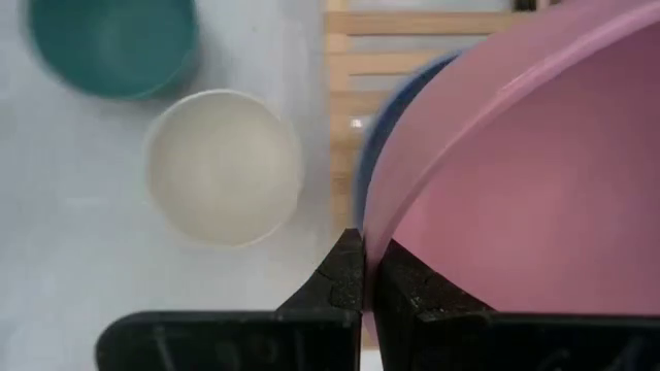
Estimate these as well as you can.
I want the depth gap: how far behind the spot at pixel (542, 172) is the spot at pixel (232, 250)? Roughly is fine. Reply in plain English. 255 mm more distance.
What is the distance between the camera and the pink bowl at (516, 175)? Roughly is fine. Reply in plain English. 135 mm, roughly.
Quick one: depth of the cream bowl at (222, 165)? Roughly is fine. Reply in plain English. It's roughly 377 mm from the lens.
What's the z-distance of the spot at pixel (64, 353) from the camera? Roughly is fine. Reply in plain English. Maybe 374 mm.
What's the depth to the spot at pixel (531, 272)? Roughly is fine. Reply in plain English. The depth is 148 mm.
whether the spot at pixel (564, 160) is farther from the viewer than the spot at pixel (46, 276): Nope
